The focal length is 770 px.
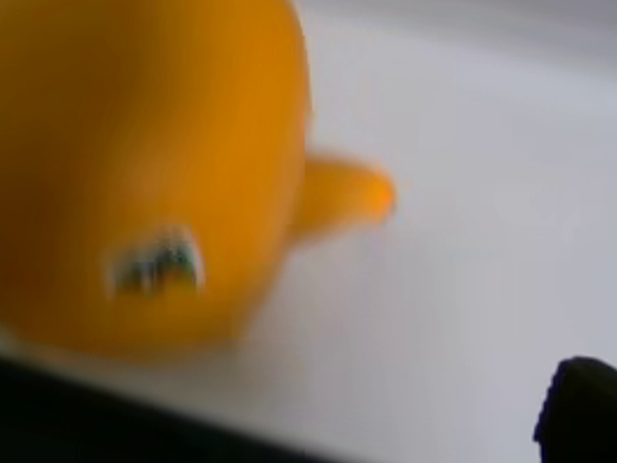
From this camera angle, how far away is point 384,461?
21.8 cm

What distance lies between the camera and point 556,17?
0.28m

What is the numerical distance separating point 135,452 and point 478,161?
0.524 feet

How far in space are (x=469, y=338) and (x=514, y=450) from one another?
30 mm

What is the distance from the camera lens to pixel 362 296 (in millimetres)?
232

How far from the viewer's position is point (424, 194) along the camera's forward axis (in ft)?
0.81

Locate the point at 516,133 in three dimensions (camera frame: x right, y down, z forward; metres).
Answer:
(0.063, -0.032, 0.258)

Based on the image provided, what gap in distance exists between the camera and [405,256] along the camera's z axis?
0.24 m

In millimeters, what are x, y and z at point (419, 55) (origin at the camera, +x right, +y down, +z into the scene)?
(36, -59, 264)

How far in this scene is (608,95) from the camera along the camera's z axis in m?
0.27

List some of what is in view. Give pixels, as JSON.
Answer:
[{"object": "smooth orange rounded toy", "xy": [119, 135]}]

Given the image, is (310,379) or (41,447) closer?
(310,379)

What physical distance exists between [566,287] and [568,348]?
0.02 meters

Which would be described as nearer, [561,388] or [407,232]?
[561,388]

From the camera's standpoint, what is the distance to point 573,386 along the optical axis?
10.4 centimetres

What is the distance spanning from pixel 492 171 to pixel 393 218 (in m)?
0.04

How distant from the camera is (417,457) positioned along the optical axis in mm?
220

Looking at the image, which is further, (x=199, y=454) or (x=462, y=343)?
(x=199, y=454)
